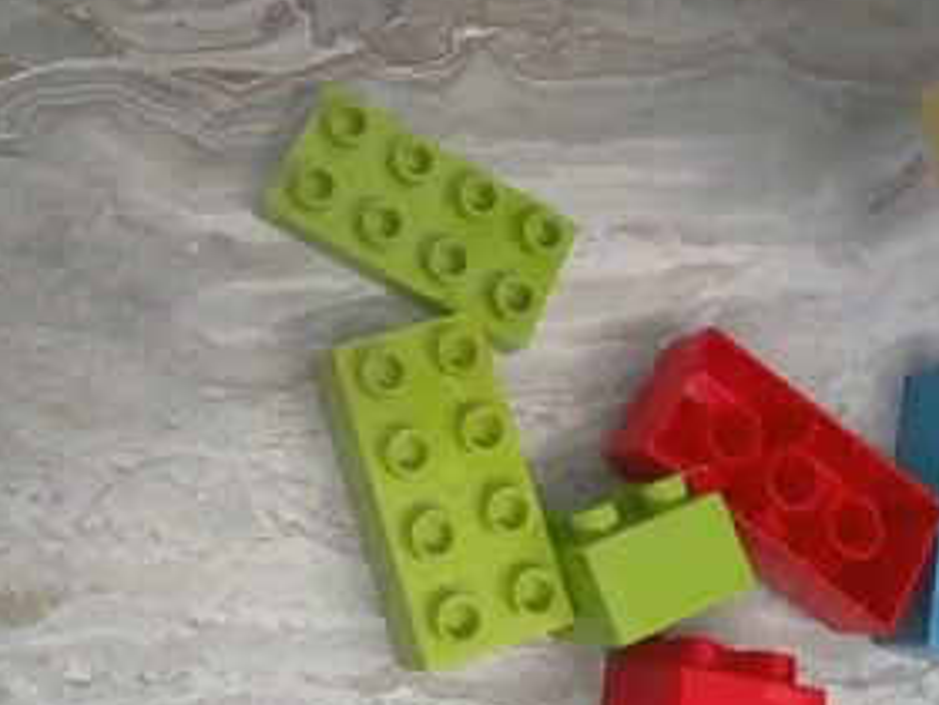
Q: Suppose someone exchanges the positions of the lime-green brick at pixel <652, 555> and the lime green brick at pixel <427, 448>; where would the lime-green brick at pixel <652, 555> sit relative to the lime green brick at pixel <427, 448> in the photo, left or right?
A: left
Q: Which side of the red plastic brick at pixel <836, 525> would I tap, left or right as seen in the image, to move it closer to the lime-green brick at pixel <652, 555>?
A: right
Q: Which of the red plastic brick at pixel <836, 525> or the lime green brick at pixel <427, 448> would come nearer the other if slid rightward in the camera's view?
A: the lime green brick
